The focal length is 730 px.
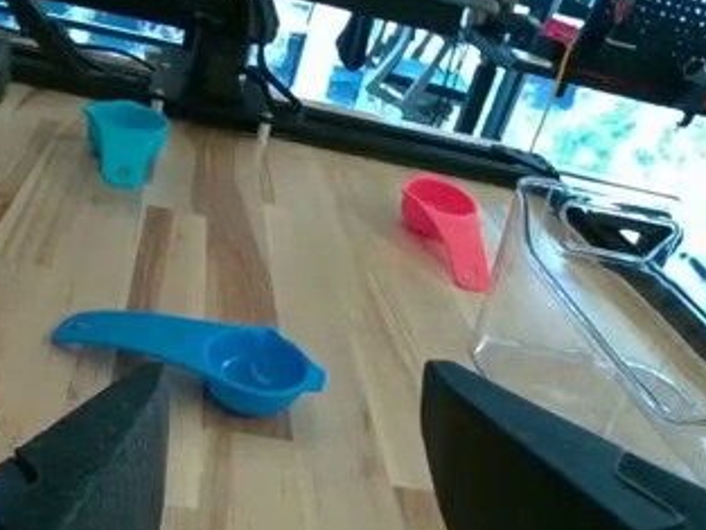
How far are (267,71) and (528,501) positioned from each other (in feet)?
2.324

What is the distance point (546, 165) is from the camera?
0.863m

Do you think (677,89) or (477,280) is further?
(677,89)

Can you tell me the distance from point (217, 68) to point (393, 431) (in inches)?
17.92

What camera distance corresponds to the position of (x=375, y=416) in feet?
1.250

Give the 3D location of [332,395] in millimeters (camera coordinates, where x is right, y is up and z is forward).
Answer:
(-12, -68, 385)

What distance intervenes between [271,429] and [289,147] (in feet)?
1.408

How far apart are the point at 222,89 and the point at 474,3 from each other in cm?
80.8

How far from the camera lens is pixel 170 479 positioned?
0.966 feet

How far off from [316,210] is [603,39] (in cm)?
184.7

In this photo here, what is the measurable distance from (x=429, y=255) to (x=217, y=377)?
29.0 centimetres

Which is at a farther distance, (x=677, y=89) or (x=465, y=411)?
(x=677, y=89)

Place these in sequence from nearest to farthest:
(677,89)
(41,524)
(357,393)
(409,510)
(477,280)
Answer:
(41,524), (409,510), (357,393), (477,280), (677,89)

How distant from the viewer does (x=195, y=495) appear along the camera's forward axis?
0.958ft

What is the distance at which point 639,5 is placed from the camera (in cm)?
216.9

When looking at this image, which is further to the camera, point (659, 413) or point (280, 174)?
point (280, 174)

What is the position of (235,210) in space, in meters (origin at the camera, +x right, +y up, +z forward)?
(-0.090, 0.041, 0.550)

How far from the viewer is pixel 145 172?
0.519 m

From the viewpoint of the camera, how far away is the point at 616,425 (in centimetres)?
44.9

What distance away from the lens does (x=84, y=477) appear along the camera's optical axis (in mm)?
66

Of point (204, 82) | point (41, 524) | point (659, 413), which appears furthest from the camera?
point (204, 82)

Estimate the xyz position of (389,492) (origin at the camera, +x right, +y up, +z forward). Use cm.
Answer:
(1.5, -10.2, 33.3)

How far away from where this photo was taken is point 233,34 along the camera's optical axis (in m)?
0.694
